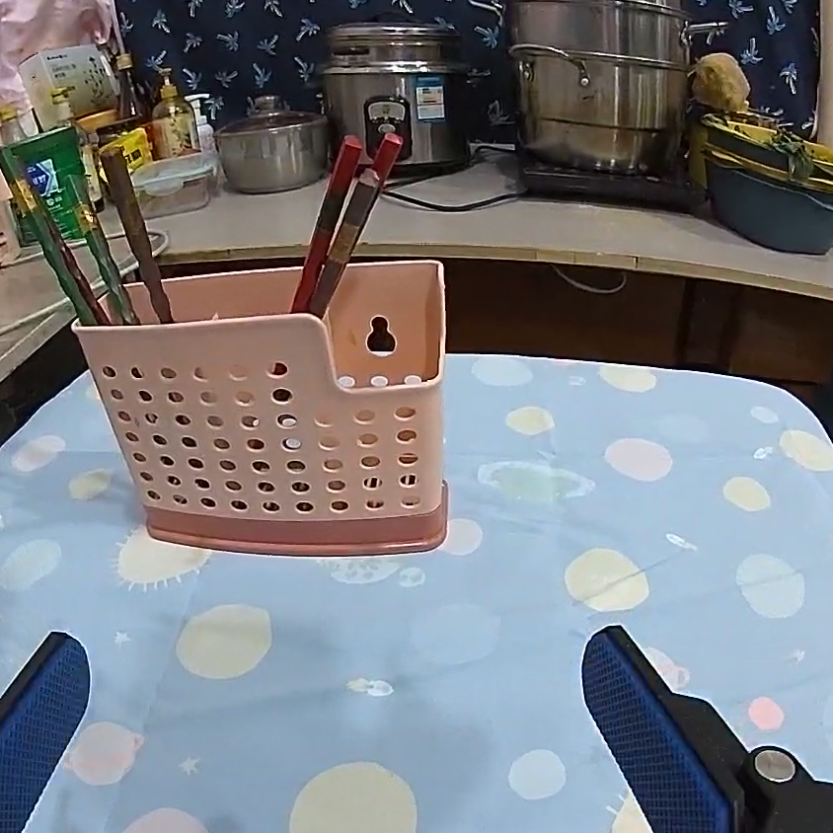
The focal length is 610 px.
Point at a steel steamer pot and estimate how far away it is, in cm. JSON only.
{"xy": [598, 30], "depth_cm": 59.4}
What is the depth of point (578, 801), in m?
0.213
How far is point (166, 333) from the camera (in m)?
0.274
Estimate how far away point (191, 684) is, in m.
0.285
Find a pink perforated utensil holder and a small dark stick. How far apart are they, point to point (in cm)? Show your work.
Pink perforated utensil holder: pixel (269, 431), depth ≈ 30.2 cm
Small dark stick: pixel (160, 297), depth ≈ 31.4 cm
Gap in the image plane ≈ 9.8 cm
Depth gap = 31.4 - 30.2 = 1.2 cm
Straight-line distance = sqrt(gap in the image plane^2 + depth gap^2) = sqrt(9.8^2 + 1.2^2) = 9.9 cm
